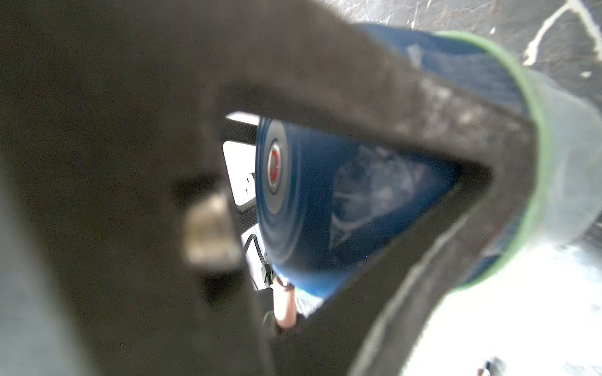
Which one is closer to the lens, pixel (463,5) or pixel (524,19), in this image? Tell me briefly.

The closer one is pixel (524,19).

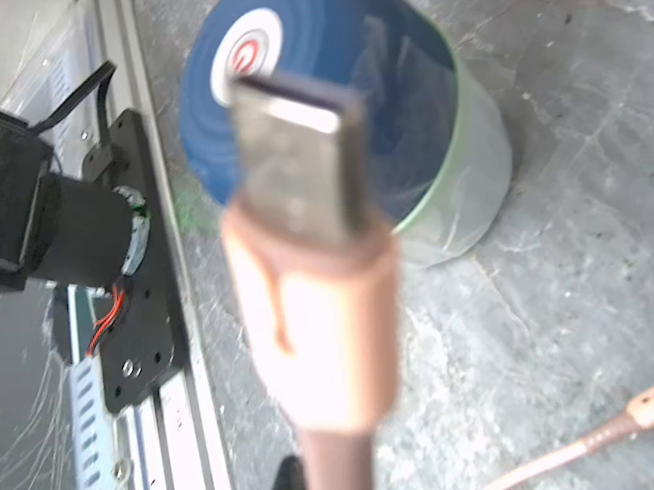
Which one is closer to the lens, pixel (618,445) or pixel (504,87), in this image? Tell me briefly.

The closer one is pixel (618,445).

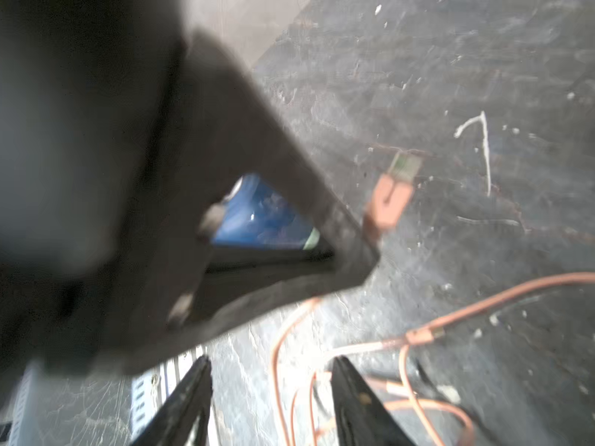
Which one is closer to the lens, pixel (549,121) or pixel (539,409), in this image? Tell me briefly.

The closer one is pixel (539,409).

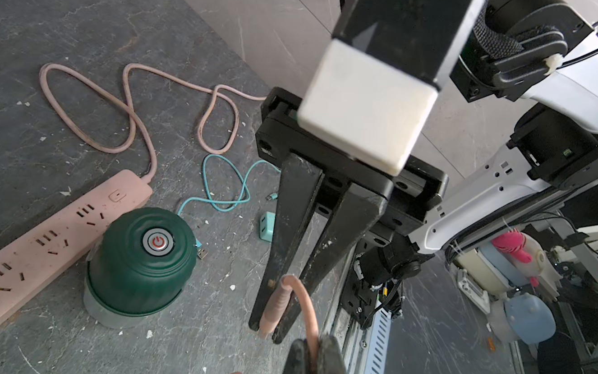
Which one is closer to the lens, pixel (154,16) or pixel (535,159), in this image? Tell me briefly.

The closer one is pixel (535,159).

